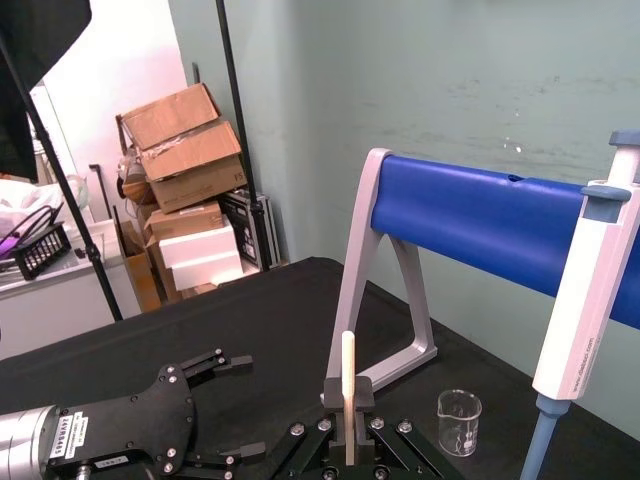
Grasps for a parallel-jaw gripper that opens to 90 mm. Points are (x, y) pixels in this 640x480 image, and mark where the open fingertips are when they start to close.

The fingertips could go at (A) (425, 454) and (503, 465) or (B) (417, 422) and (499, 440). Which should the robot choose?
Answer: B

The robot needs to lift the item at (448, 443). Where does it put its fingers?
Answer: [[425, 420], [490, 433]]

